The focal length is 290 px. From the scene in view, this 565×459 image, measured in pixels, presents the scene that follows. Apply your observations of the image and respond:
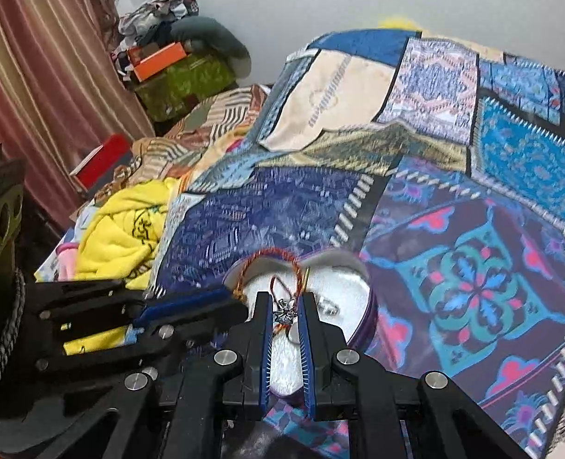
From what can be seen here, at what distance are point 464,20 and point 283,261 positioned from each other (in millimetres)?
1308

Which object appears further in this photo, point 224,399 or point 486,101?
point 486,101

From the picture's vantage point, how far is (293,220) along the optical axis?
23.9cm

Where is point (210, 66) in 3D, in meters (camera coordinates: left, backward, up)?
(0.409, -1.408, 0.931)

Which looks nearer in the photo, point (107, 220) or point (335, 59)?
point (107, 220)

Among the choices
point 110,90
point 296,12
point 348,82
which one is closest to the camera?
point 348,82

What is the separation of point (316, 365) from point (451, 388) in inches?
1.55

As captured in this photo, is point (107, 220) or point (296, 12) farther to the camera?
point (296, 12)

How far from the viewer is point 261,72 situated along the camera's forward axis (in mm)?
1525

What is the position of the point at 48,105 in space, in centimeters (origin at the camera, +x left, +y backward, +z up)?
(137.3, -114.9, 73.9)

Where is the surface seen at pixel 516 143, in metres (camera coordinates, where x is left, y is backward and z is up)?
(-0.389, -0.341, 0.143)

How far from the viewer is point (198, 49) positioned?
1.275 meters

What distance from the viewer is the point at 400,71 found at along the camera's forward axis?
47.6 cm

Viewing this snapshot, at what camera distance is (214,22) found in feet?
3.994

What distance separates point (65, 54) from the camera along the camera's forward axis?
110.8 cm

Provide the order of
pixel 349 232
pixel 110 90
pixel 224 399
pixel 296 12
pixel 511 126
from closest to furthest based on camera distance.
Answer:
pixel 224 399 → pixel 349 232 → pixel 511 126 → pixel 296 12 → pixel 110 90

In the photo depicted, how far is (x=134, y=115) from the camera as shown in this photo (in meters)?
1.525

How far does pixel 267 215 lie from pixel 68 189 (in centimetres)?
167.4

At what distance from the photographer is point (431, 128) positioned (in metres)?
0.388

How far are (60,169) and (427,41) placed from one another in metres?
1.810

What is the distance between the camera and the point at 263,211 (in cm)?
25.2

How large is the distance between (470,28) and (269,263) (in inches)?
51.85

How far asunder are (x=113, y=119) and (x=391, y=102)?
1.661m
